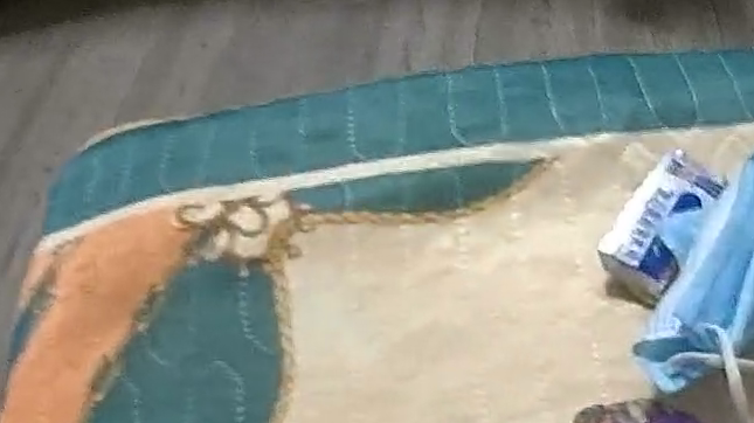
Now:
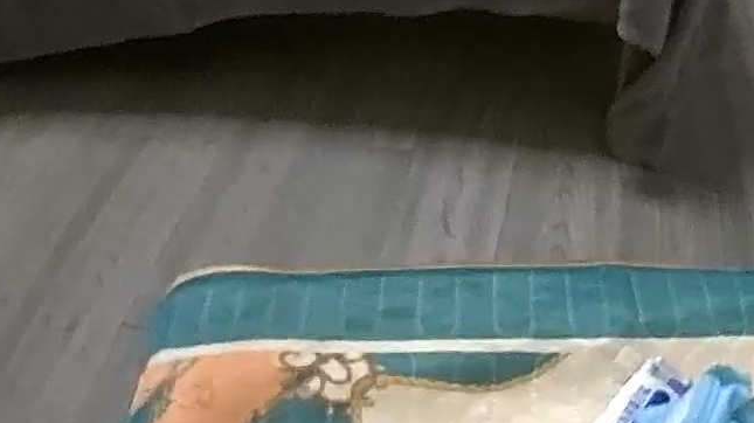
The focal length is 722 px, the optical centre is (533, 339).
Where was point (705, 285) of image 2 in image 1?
[726, 65]
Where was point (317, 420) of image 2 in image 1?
[228, 286]
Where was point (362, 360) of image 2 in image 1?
[282, 200]
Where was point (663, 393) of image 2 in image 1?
[691, 195]
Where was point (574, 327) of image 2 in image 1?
[561, 124]
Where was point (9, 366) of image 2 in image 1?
out of view
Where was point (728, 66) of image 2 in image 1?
out of view
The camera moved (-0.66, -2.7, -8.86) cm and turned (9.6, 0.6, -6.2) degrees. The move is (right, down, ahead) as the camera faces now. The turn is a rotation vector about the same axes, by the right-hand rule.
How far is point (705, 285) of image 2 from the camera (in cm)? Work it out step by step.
Same point in image 1: (726, 65)
Lens distortion: too large to triangulate
Depth ≈ 37.0 cm
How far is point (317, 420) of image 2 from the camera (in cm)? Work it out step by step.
Same point in image 1: (228, 286)
Lens distortion: too large to triangulate
Depth ≈ 31.4 cm
